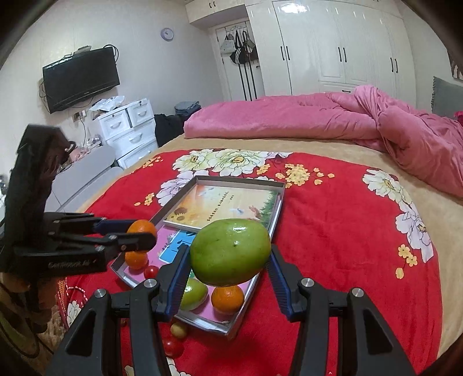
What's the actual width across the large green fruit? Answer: 1.9 inches
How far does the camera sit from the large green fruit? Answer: 3.6 inches
